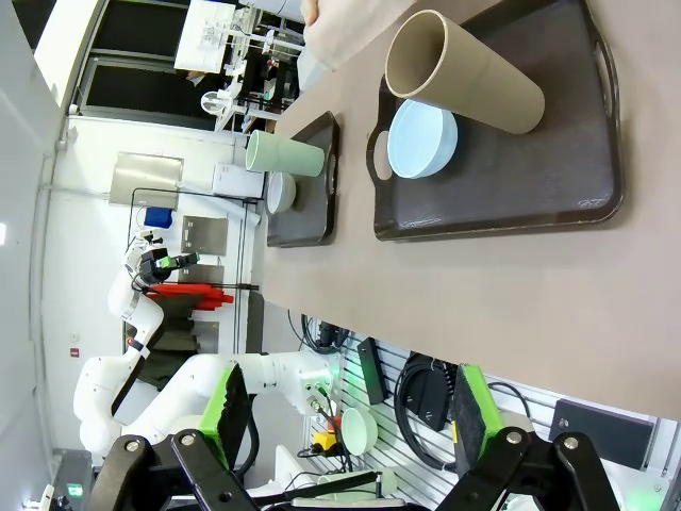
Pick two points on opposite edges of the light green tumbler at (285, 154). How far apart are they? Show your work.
True span ≈ 7.3 cm
Opposite edges: (282, 172), (288, 138)
Span in pixels = √((288 − 282)² + (172 − 138)²) = 35 px
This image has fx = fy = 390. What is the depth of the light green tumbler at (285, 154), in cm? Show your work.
Depth = focal length × true span ÷ span in pixels = 390 × 7.3 ÷ 35 = 81.3 cm
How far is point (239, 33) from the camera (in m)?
2.711
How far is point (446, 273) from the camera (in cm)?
49.0
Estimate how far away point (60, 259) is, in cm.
348.4
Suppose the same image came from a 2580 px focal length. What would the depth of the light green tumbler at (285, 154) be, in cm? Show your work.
Depth = focal length × true span ÷ span in pixels = 2580 × 7.3 ÷ 35 = 538.1 cm
